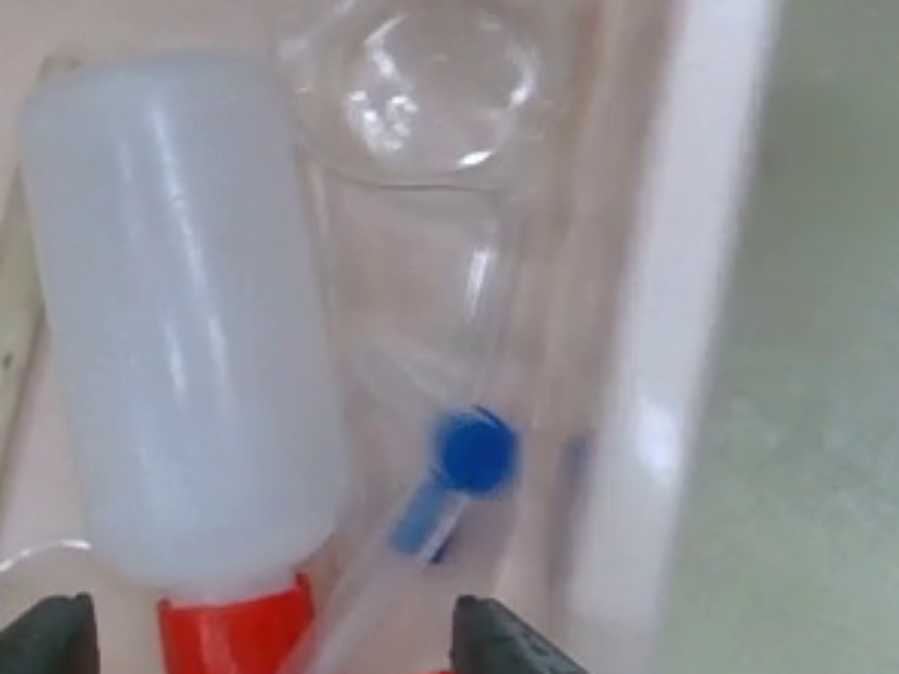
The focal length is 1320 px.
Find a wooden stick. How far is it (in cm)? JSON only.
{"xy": [7, 314], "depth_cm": 31.9}
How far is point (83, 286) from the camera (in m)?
0.27
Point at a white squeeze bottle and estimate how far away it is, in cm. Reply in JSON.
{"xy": [159, 147], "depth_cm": 26.5}
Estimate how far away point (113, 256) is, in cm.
26.9
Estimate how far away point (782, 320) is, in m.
0.29
